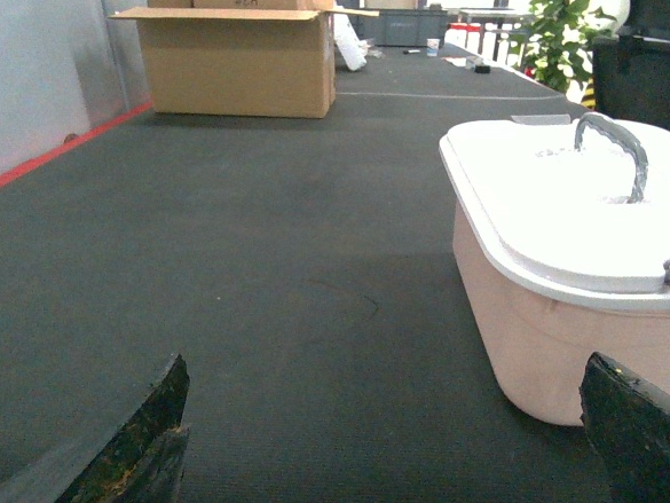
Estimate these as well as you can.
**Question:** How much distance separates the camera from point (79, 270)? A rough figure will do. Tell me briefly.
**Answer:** Looks like 56 centimetres.

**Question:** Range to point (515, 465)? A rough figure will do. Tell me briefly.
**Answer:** Around 33 centimetres.

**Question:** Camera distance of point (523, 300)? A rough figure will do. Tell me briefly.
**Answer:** Close to 30 centimetres.

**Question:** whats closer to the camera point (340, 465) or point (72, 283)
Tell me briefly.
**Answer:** Looks like point (340, 465).

